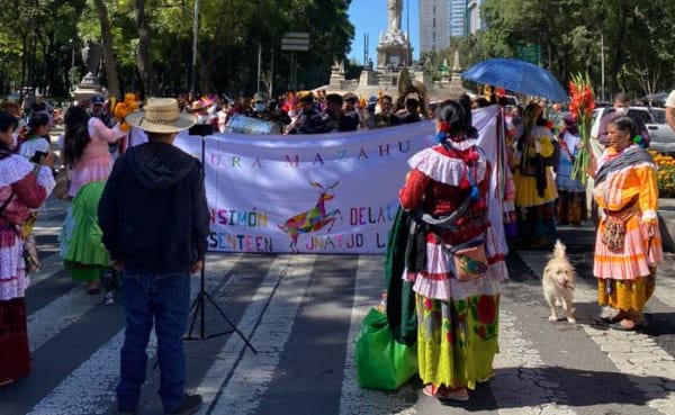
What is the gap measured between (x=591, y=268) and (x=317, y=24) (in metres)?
54.9

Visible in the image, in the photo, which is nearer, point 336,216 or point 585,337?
point 585,337

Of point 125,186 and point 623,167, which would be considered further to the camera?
point 623,167

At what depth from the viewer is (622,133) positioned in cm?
650

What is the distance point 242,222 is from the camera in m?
9.80

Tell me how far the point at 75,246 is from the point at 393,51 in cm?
6630

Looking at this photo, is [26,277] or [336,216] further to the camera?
[336,216]

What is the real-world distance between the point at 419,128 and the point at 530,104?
5.71ft

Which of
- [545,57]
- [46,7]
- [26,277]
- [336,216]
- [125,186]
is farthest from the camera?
[545,57]

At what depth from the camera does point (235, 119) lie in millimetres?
11547

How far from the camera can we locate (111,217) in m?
4.52

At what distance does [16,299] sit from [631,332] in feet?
15.9

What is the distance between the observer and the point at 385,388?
5176mm

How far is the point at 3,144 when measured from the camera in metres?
5.33

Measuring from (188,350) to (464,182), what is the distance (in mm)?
2628

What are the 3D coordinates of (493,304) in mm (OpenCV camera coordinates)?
(984, 611, 5035)

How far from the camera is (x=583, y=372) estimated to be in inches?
223

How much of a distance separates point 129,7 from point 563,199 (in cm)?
2637

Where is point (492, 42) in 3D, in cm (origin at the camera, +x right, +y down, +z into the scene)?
(1103, -1179, 5684)

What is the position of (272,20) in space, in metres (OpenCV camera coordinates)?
(-3.19, -9.22, 39.34)

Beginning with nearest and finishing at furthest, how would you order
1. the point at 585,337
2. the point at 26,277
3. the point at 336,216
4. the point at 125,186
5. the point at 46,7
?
1. the point at 125,186
2. the point at 26,277
3. the point at 585,337
4. the point at 336,216
5. the point at 46,7

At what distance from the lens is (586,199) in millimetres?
12680

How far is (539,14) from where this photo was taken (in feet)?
147
